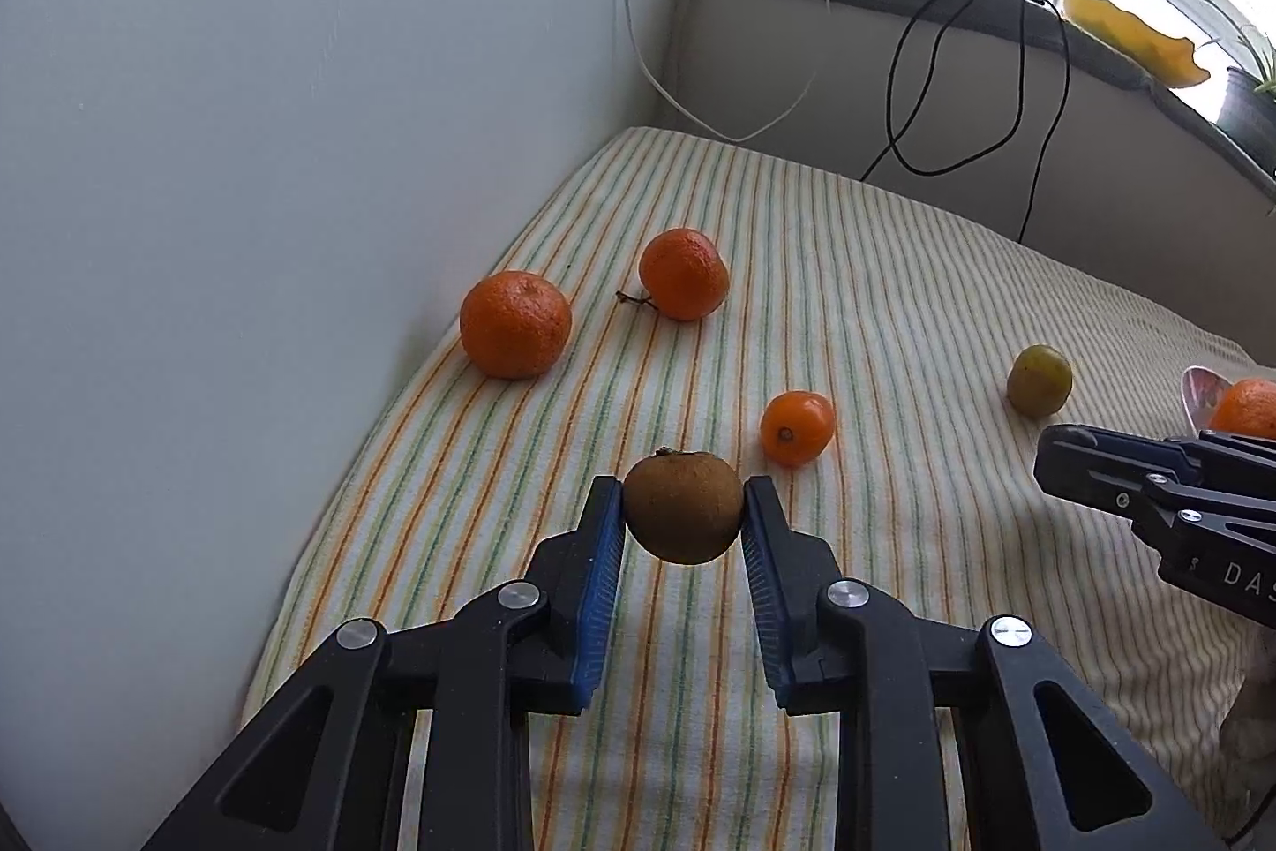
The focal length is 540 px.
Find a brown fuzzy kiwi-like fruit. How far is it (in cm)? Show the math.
Location: (681, 497)
Endpoints: (623, 501), (740, 512)
Span in the image = sqrt((740 - 623)^2 + (512 - 501)^2) = 118 px
Actual span: about 2.5 cm
Distance = focal length * actual span / span in the image = 540 * 2.5 / 118 = 11.4 cm
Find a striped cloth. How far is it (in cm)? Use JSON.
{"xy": [681, 795], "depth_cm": 9.4}
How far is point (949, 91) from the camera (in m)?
0.411
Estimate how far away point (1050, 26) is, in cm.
35.1
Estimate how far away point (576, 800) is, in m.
0.089
